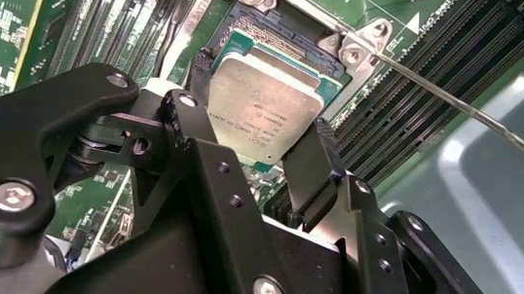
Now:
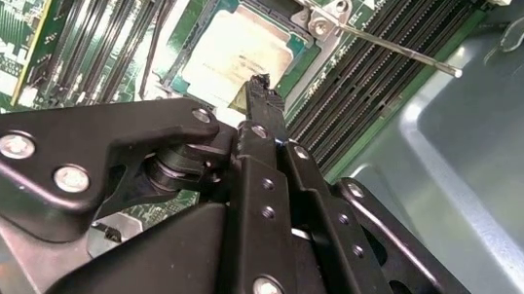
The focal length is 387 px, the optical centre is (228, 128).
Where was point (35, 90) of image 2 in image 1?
hidden
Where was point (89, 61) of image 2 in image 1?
hidden
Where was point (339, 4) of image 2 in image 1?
[376, 27]
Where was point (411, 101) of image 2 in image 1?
[453, 136]
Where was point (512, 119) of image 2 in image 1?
out of view
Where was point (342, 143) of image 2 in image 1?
[370, 178]
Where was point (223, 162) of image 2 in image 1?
moved
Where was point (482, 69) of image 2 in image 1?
out of view
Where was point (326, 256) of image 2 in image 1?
on the gripper
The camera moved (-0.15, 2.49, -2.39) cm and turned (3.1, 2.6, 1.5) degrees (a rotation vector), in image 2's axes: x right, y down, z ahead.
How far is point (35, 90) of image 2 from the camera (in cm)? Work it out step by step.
Same point in image 1: hidden, so can't triangulate
Estimated depth ≈ 17.5 cm
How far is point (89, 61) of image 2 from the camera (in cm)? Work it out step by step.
Same point in image 1: hidden, so can't triangulate
Estimated depth ≈ 18.2 cm
